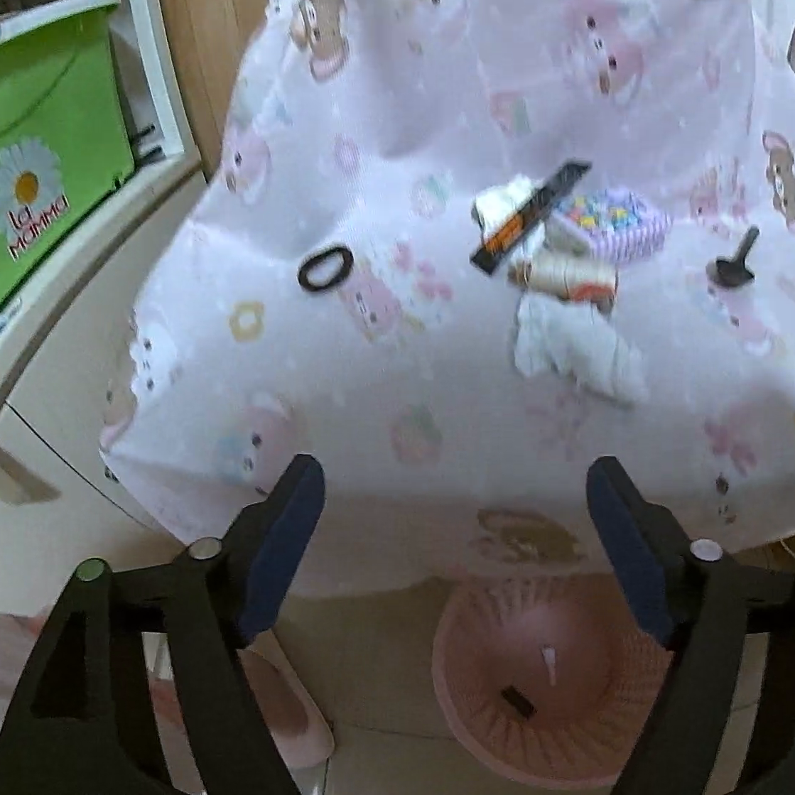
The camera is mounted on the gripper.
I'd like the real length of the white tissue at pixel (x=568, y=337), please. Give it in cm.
6.2
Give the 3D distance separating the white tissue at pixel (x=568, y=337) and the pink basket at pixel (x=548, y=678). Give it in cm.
46.9
